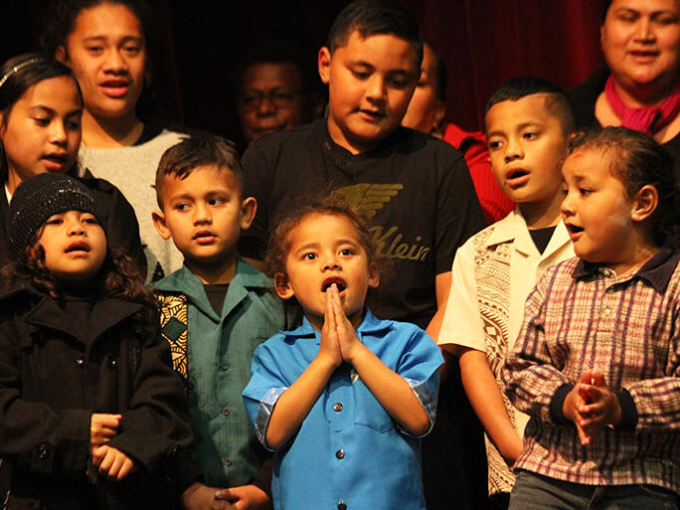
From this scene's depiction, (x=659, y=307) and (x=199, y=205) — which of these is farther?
(x=199, y=205)

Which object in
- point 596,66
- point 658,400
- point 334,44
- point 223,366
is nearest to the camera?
point 658,400

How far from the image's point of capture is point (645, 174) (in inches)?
210

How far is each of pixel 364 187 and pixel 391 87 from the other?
0.37 m

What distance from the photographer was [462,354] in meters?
6.29

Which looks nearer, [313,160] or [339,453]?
[339,453]

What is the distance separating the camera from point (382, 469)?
17.4 ft

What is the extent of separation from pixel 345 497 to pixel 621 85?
2549 millimetres

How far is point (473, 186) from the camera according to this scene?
6.65m

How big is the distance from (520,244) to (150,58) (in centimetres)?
264

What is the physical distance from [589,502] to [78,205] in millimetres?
1587

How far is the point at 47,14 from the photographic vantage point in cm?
807

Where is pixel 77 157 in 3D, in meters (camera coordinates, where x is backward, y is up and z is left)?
(-6.73, 0.30, 0.81)

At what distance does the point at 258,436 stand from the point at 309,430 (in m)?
0.15

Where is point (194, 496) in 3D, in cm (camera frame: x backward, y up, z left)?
(-571, -64, 38)

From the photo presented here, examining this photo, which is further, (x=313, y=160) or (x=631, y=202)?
(x=313, y=160)

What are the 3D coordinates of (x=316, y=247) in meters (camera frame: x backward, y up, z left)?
(-5.74, 0.02, 0.06)

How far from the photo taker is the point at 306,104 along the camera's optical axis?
9.03 m

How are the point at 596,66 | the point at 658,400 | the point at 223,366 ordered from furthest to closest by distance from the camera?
the point at 596,66 > the point at 223,366 > the point at 658,400

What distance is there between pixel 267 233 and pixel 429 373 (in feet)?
4.30

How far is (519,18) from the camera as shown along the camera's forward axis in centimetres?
888

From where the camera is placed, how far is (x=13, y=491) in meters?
5.31

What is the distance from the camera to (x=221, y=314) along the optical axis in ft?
19.7
